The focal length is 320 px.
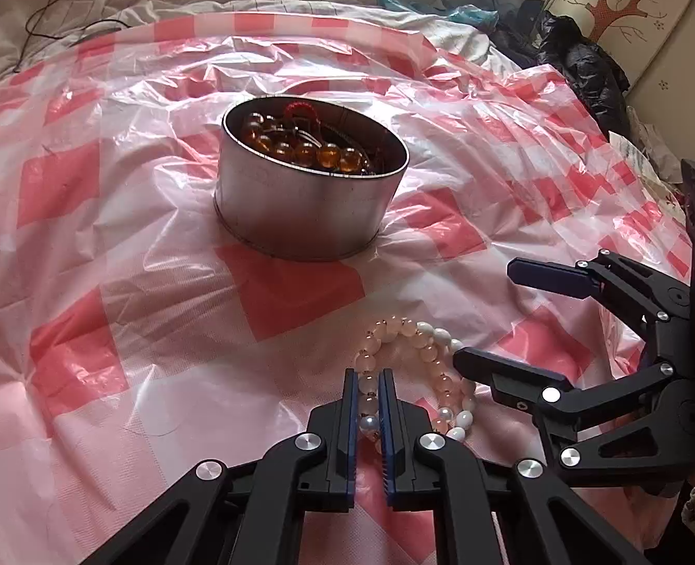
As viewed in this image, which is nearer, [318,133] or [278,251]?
[278,251]

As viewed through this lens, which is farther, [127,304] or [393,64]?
[393,64]

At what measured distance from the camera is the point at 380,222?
169 mm

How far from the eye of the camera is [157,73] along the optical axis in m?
0.216

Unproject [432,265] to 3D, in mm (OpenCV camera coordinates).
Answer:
(47, -10, 176)

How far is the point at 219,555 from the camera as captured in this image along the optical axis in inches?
1.88

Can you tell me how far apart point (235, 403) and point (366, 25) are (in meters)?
0.535

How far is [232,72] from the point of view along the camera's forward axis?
9.78 inches

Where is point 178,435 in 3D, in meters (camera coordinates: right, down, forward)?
(-0.060, 0.053, 0.092)

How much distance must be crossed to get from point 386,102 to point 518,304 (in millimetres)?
245

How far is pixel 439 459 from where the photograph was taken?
69 mm

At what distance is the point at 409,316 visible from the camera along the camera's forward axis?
15.4 cm

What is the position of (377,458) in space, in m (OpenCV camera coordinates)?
(0.011, 0.067, 0.109)

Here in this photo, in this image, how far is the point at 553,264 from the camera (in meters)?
0.164

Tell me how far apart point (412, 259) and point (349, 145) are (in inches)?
3.38

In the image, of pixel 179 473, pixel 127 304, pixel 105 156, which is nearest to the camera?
pixel 179 473

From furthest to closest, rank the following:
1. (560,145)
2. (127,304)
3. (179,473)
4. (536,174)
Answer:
(560,145) > (536,174) > (127,304) > (179,473)

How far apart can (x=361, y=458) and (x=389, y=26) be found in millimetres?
770

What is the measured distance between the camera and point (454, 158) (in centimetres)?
24.4

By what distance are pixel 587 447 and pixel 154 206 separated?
0.688 ft

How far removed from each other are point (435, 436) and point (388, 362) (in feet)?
0.197

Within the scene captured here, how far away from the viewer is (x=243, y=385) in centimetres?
11.5

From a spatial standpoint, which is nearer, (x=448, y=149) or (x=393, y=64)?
(x=448, y=149)
